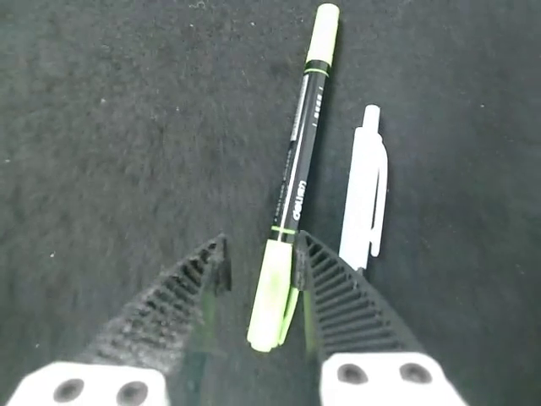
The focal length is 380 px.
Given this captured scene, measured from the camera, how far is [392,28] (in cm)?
16.5

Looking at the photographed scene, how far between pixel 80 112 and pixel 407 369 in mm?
157

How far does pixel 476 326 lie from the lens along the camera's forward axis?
0.154 m

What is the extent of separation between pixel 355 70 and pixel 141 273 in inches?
4.90

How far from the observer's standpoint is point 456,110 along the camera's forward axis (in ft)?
0.528

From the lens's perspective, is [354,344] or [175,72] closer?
[354,344]

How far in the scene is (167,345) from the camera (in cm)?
8.4

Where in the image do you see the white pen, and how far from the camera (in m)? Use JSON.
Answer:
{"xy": [365, 194], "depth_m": 0.155}

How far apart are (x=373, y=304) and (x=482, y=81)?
11.8cm

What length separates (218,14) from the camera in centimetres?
16.8

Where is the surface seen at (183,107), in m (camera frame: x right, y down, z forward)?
(-0.035, -0.039, 0.165)

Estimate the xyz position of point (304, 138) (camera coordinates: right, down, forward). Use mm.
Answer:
(16, -25, 155)

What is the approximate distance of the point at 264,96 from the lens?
0.538 ft

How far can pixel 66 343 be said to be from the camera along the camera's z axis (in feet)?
0.518

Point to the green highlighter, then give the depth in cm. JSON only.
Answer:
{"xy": [302, 134], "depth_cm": 15.5}

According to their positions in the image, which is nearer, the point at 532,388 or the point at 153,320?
the point at 153,320

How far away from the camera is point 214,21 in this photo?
16.7 centimetres

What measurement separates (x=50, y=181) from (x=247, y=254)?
0.089 metres
